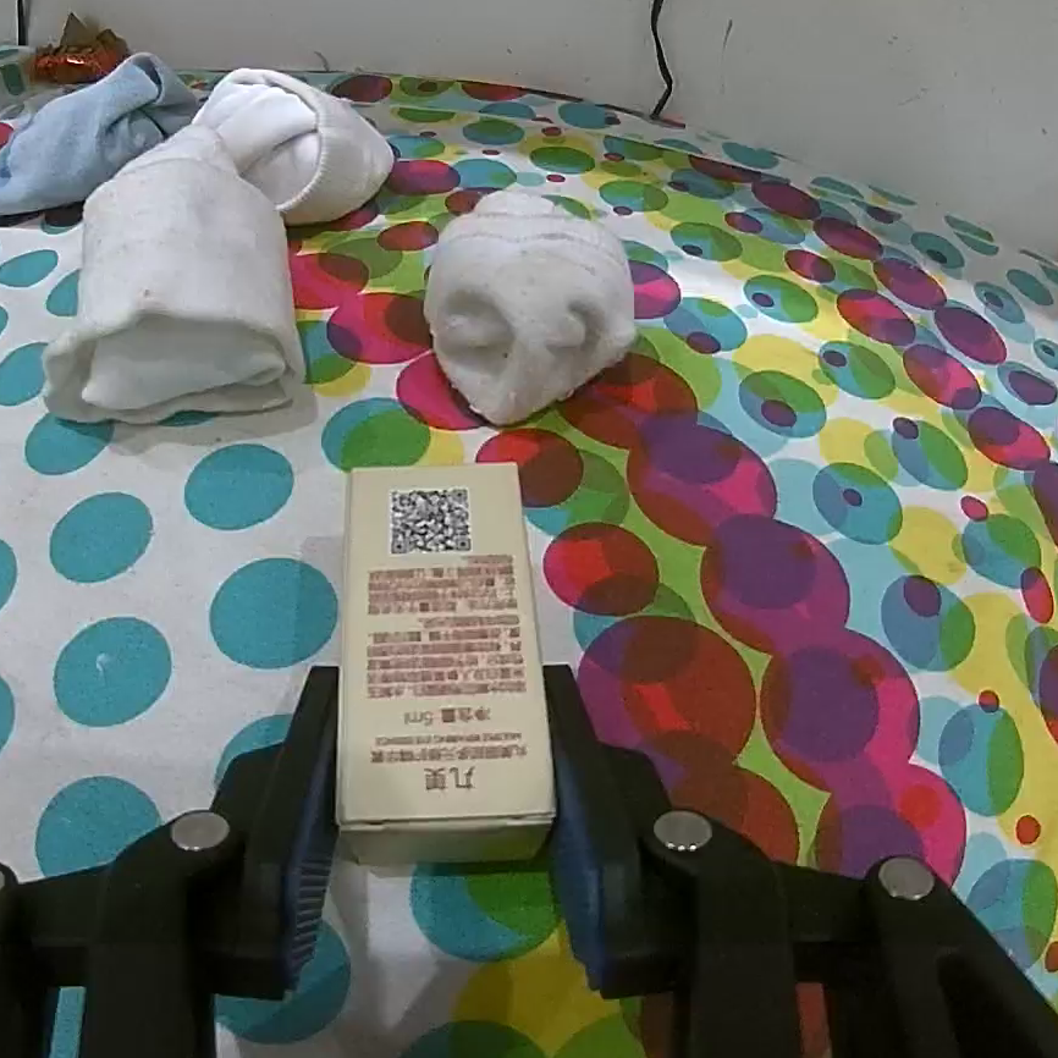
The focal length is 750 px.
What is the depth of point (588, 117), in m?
0.28
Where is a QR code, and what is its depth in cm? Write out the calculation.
Pixel: (430, 523)
Endpoints: (390, 523), (469, 518)
Span in the image = sqrt((469 - 390)**2 + (523 - 518)**2) = 79 px
Real span ~ 1.3 cm
Distance from the camera = focal length * real span / span in the image = 750 * 1.3 / 79 = 12.3 cm
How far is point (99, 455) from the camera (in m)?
0.17
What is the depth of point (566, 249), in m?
0.16
